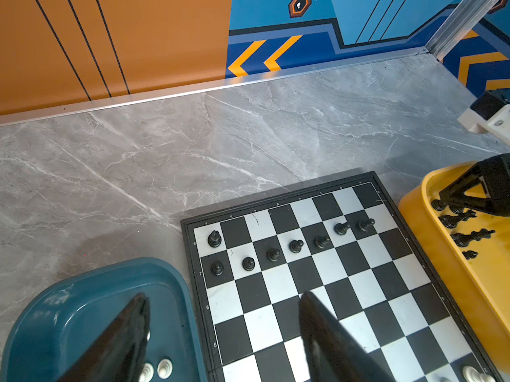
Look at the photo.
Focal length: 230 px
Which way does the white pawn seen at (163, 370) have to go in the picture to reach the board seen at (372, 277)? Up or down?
up
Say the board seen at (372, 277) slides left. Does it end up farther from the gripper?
no
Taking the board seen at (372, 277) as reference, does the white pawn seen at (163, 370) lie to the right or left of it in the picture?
left
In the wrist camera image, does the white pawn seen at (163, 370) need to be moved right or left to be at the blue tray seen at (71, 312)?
left
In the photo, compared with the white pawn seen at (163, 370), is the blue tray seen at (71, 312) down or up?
up
